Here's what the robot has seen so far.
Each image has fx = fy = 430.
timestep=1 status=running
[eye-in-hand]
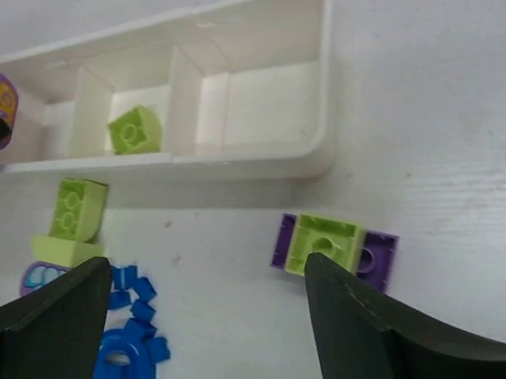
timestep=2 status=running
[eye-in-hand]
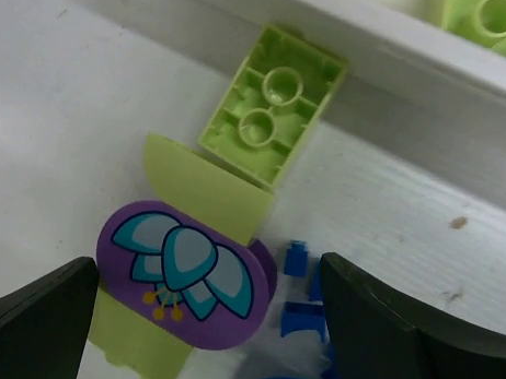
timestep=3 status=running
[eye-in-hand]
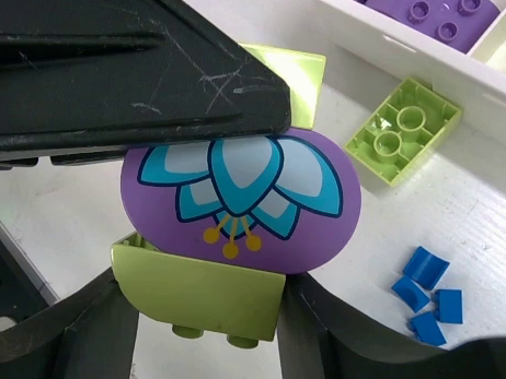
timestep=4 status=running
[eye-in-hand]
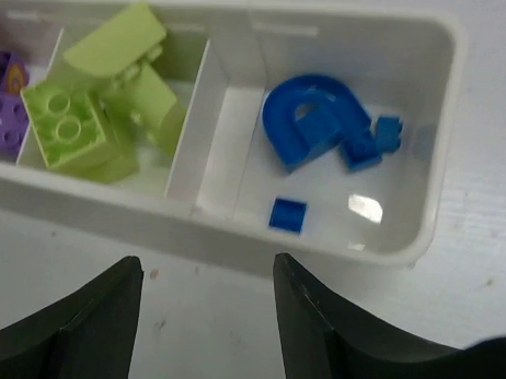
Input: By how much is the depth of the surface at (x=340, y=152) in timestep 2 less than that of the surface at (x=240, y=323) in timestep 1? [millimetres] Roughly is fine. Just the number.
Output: 100
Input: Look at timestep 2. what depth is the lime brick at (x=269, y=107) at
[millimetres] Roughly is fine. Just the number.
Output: 152
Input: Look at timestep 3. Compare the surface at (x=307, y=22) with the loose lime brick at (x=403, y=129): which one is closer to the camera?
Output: loose lime brick at (x=403, y=129)
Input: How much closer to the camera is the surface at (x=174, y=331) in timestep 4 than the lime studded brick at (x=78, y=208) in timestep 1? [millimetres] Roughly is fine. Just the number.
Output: 101
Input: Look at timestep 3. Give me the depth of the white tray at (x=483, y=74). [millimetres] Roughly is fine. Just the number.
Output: 169
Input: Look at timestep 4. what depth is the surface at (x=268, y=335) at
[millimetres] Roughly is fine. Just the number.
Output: 209
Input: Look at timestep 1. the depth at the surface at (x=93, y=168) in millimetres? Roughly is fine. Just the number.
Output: 268
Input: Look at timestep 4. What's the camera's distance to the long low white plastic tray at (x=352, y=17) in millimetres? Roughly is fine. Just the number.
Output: 176
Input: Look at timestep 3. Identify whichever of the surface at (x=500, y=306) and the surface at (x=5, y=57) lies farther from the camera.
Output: surface at (x=500, y=306)
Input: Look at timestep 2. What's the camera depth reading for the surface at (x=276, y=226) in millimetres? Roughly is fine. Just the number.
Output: 170
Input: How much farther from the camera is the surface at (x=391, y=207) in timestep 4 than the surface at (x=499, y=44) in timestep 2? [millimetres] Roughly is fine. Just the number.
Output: 69
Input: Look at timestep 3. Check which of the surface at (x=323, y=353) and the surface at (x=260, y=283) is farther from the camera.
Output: surface at (x=260, y=283)
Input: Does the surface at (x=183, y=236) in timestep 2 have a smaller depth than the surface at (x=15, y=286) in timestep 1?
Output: yep
